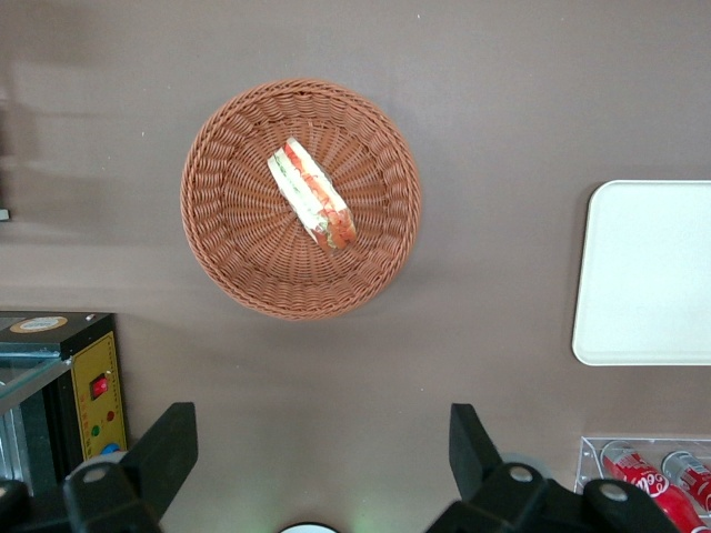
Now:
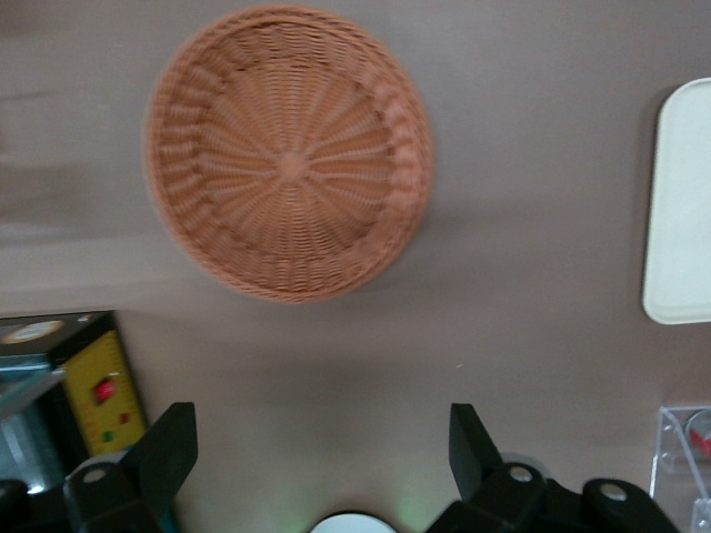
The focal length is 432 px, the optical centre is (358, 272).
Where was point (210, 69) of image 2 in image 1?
[248, 118]
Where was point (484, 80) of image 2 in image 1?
[464, 158]
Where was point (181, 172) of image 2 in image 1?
[208, 197]
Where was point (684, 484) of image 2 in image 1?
hidden
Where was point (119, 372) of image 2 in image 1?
[112, 371]
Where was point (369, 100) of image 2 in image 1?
[373, 161]
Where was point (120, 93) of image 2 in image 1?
[161, 125]
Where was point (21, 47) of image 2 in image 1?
[81, 76]
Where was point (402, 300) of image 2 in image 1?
[380, 327]
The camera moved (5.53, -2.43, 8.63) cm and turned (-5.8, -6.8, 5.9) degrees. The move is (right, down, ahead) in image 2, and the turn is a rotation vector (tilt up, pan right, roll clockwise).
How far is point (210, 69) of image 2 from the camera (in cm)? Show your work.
Same point in image 1: (248, 118)
Lens distortion: small
With the camera's turn undone = (248, 118) rotated by (5.8, 6.8, -5.9) degrees = (280, 81)
Disparity in x = 280 - 210 = 70 px
Pixels from centre = 280 - 358 = -78 px
Depth = (focal length · move right - pixels from centre · move ahead) / disparity = (432 · 5.53 - (-78) · 8.63) / 70 = (2388.96 - (-673.14)) / 70 = 3062.1 / 70 = 43.7 cm
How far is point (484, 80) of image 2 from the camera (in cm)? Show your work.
Same point in image 1: (464, 158)
Lens distortion: small
With the camera's turn undone = (464, 158) rotated by (5.8, 6.8, -5.9) degrees = (509, 91)
Disparity in x = 509 - 484 = 25 px
Pixels from centre = 509 - 358 = 151 px
Depth = (focal length · move right - pixels from centre · move ahead) / disparity = (432 · 5.53 - 151 · 8.63) / 25 = (2388.96 - 1303.13) / 25 = 1085.83 / 25 = 43.4 cm
